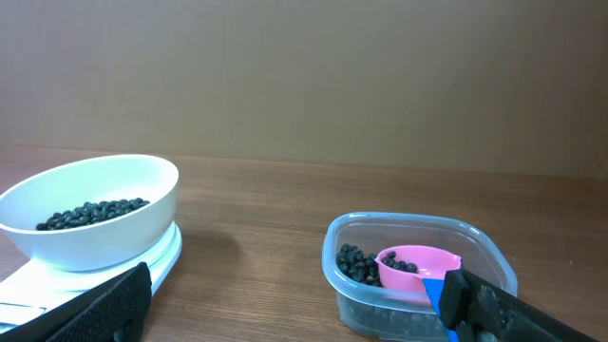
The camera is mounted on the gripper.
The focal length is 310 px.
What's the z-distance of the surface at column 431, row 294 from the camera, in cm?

22.6 cm

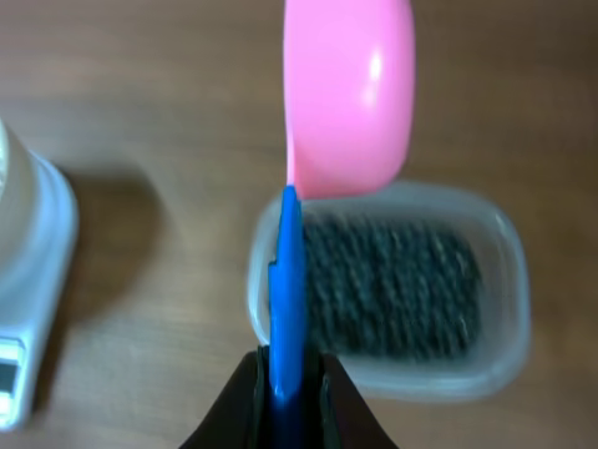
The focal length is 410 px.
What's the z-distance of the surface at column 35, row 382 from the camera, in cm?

30.3 cm

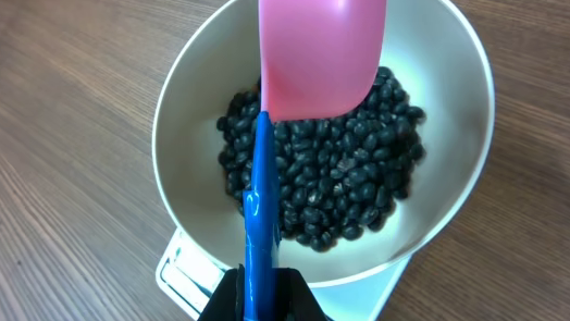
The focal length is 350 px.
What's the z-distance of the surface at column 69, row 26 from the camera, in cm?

42.6 cm

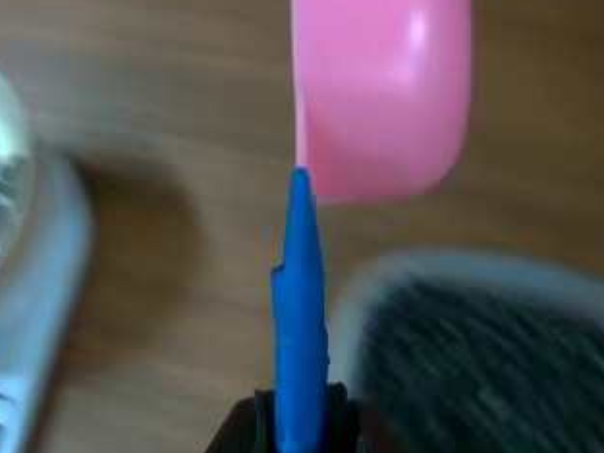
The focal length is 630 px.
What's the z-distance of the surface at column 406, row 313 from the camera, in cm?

30.3 cm

